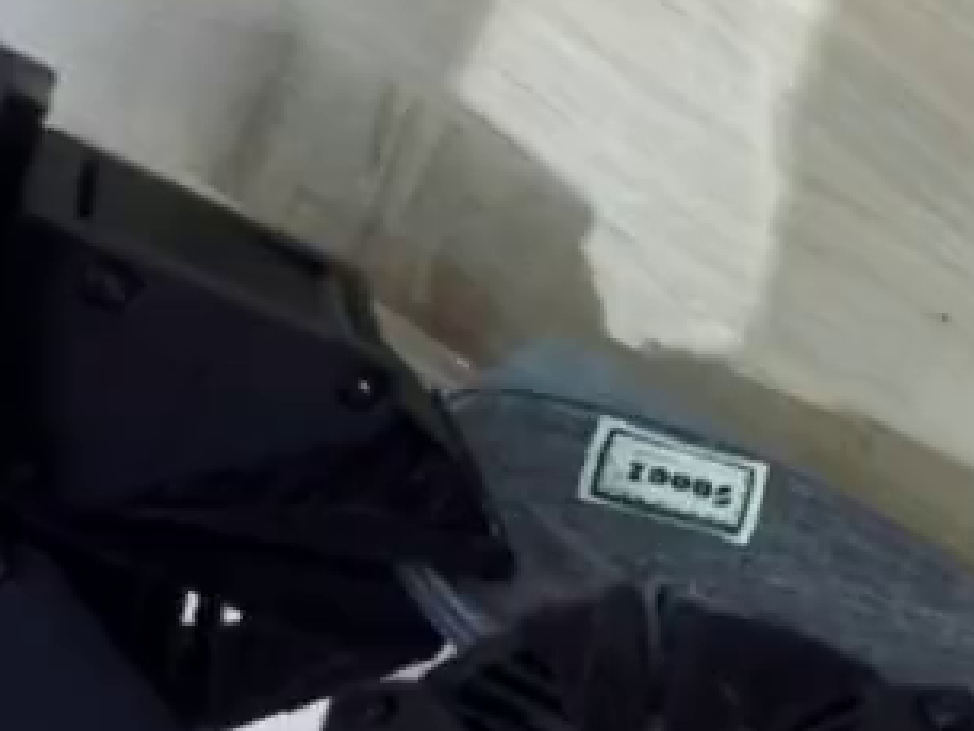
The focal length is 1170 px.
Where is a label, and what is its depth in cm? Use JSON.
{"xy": [669, 477], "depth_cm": 23.9}
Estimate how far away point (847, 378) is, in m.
0.268
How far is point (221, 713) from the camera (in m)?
0.200
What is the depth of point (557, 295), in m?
0.269
